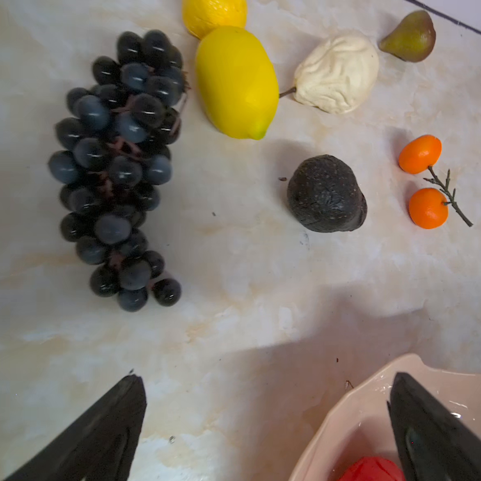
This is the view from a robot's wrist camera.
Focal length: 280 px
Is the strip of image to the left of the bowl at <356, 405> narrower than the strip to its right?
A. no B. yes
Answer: A
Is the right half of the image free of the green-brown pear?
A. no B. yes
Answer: A
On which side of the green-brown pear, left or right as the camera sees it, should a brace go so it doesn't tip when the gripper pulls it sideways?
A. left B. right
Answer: A
